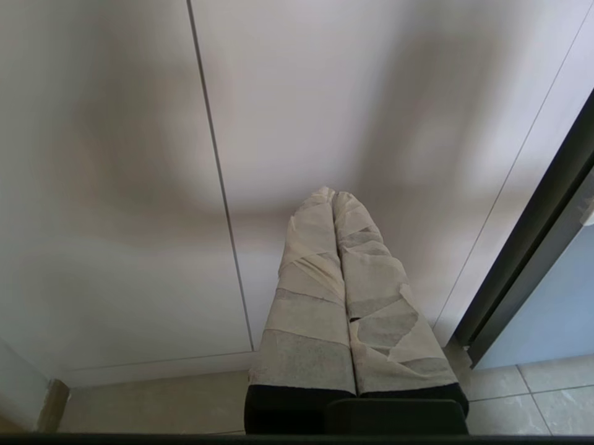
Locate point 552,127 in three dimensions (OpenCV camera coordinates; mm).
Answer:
(372, -138, 586)

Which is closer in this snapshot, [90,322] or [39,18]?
[39,18]

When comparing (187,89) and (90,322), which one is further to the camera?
(90,322)

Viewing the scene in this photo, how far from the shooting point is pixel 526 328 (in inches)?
35.24

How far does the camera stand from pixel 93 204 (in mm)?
562

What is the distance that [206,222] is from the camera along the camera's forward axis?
2.044 feet

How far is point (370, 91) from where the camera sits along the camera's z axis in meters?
0.498

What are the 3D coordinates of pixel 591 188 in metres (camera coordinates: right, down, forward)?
(0.448, -0.052, 0.609)

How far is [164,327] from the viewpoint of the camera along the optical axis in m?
0.833

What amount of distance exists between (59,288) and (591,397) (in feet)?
4.080

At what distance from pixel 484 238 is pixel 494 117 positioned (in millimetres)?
284

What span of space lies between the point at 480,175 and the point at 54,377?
100.0 cm

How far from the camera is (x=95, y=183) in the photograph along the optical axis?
0.535 m

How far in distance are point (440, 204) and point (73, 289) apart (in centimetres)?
64.4

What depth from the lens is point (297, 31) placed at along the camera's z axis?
43.0 centimetres

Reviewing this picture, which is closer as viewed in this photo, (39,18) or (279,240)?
(39,18)

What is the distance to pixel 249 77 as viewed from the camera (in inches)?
18.13

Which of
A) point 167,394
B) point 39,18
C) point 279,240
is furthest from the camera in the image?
point 167,394

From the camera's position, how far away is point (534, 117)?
565 mm

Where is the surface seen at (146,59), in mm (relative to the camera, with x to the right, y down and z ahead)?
(-160, -174, 428)

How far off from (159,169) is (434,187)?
0.414 meters

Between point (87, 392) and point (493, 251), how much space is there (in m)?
1.007

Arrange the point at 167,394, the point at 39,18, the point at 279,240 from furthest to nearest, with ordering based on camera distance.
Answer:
the point at 167,394
the point at 279,240
the point at 39,18
